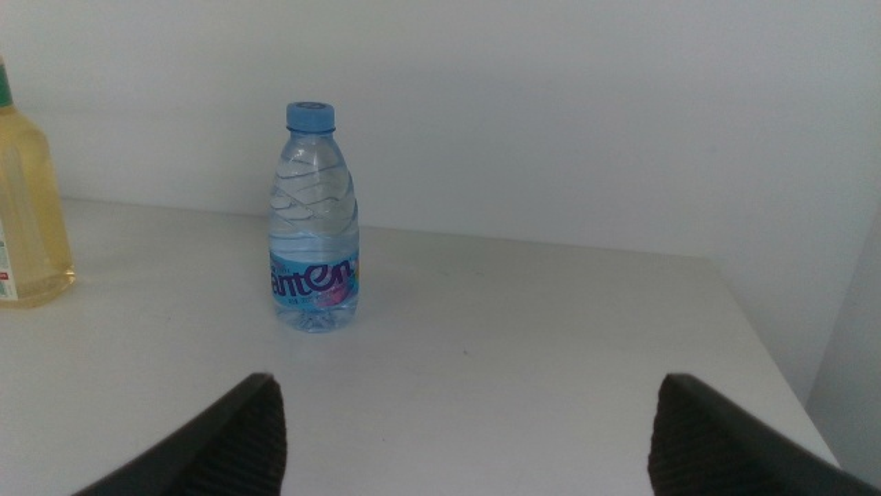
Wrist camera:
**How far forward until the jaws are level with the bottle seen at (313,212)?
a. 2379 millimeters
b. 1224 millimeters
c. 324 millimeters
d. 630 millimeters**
c

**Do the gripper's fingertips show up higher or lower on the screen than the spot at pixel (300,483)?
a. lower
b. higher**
b

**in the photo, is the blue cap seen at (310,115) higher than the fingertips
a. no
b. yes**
b

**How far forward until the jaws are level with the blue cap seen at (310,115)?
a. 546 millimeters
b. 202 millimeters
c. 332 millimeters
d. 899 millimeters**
c

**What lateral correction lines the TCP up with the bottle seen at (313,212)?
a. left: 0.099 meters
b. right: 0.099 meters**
a

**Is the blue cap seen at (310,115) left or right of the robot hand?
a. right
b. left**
b

